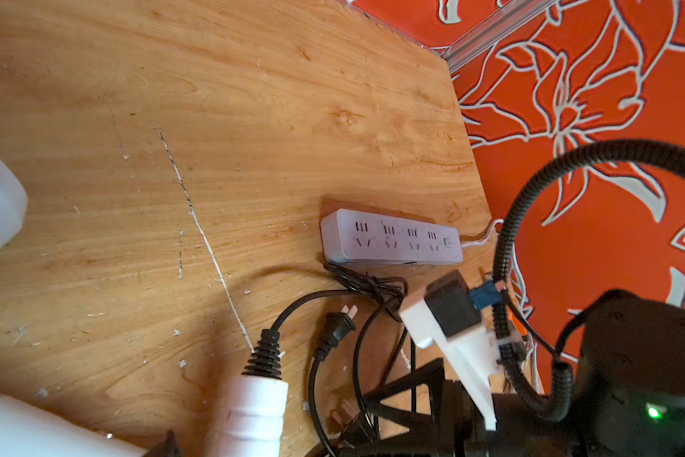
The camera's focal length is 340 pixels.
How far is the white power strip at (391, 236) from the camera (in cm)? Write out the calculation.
Real size ≈ 4.9 cm
Edges: (391, 264), (392, 216)
Size in the image = sqrt((392 - 391)^2 + (264 - 216)^2) = 48 px
Distance = focal length * real size / size in the image = 340 * 4.9 / 48 = 34.7 cm
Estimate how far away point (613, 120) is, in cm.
57.2
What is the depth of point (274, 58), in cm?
32.6
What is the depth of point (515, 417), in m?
0.229
